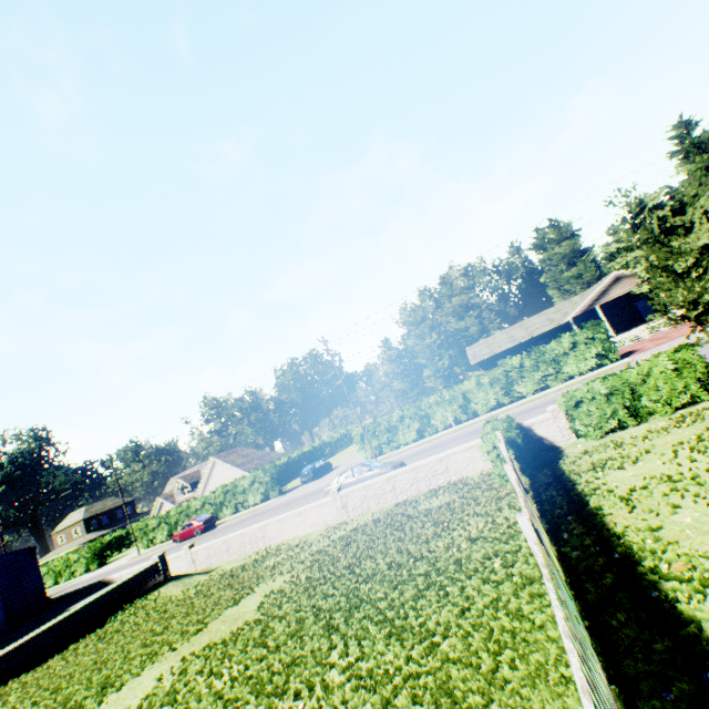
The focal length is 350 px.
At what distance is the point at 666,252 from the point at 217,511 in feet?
139

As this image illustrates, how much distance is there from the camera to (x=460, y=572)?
577 centimetres

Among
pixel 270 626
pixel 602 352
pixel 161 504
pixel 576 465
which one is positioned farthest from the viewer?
pixel 161 504

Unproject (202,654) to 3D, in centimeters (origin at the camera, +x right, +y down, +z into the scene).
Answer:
(-284, 558, 660)

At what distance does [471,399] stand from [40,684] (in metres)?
27.4

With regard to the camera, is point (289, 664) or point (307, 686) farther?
point (289, 664)

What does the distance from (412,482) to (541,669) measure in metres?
12.2

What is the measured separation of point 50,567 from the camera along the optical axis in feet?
160

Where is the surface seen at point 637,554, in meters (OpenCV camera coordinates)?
(3.41, 2.41, 4.27)

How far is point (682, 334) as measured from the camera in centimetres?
2566

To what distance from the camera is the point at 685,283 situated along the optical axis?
1062cm

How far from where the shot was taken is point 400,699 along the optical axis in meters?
3.69

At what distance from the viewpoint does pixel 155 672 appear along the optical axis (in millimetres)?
6832

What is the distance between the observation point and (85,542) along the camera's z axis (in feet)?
206

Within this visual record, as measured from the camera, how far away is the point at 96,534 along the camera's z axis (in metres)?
65.4

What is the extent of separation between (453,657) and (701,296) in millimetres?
12270

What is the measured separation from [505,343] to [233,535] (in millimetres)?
35214

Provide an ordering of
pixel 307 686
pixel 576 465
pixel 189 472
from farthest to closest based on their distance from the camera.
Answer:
pixel 189 472
pixel 576 465
pixel 307 686

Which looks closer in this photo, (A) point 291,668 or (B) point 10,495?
(A) point 291,668

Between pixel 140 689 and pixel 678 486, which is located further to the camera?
pixel 140 689

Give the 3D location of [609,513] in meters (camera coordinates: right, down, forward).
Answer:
(3.93, 2.44, 5.45)

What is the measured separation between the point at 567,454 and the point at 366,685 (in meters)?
10.1

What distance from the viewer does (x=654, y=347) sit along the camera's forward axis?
25.5 m
